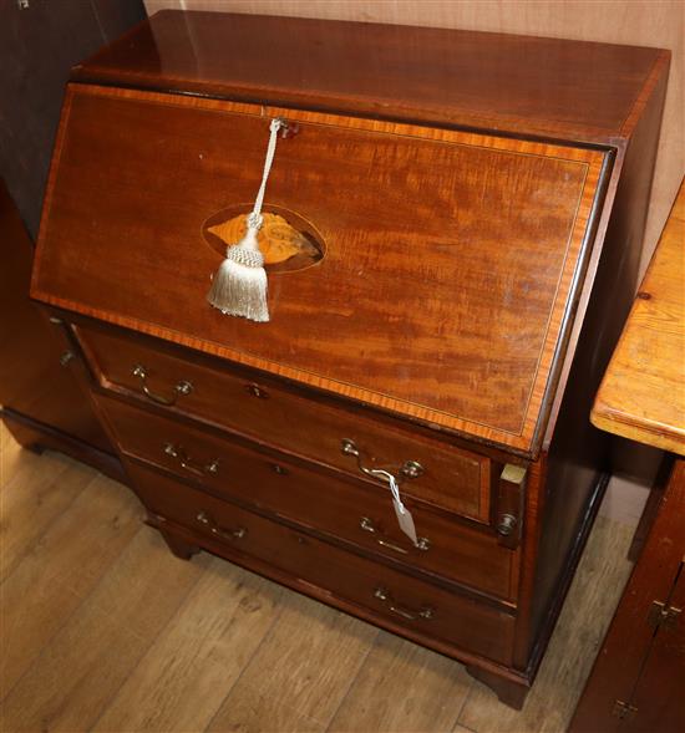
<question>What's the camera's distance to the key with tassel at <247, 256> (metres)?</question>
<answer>Roughly 1.50 m.</answer>
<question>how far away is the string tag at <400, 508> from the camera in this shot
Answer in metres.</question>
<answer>Roughly 1.56 m.</answer>
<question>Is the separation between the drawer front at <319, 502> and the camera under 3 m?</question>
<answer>Yes.</answer>
